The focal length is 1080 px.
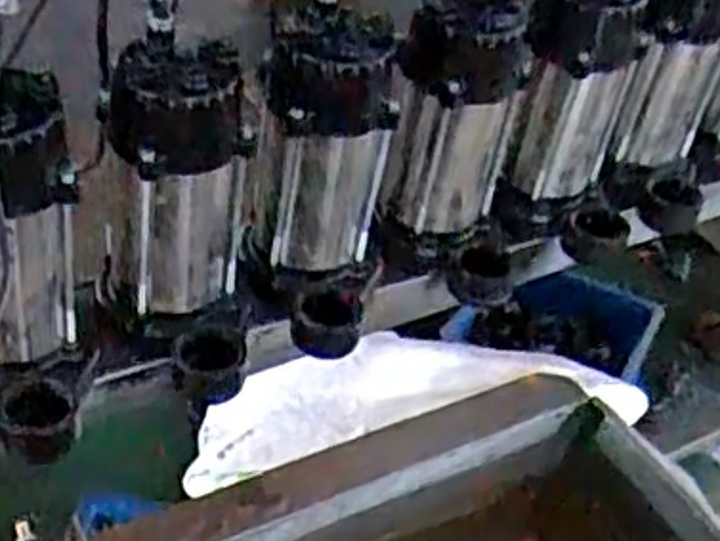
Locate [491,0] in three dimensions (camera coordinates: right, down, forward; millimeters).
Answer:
(99, -204, 829)

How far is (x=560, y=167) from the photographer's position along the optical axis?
98.9 centimetres

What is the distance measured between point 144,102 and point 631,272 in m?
1.562

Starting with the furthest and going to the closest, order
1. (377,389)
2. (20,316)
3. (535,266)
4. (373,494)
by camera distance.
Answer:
(377,389) > (535,266) > (373,494) > (20,316)

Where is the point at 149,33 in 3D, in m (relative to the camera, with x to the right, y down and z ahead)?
(-0.143, -0.162, 0.731)

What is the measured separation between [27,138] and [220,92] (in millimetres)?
134

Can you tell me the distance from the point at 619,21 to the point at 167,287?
16.79 inches

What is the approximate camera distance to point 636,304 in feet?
6.563

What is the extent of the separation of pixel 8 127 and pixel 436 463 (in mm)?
402

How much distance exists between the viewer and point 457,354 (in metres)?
1.514

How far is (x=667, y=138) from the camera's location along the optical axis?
1059 millimetres

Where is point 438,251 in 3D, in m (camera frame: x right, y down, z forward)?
(0.068, -0.017, 0.956)

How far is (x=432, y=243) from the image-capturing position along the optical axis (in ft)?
3.123

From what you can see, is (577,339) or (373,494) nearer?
(373,494)

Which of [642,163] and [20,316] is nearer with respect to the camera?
[20,316]

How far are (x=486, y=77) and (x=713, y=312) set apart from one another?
4.610 ft

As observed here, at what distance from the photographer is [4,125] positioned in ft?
2.116

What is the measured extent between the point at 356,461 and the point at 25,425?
0.243 metres

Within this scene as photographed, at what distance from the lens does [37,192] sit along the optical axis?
2.243 feet

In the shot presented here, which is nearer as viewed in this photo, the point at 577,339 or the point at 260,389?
the point at 260,389

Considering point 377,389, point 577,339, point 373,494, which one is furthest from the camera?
point 577,339

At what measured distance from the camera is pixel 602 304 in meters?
2.001

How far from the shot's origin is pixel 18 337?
0.745 m
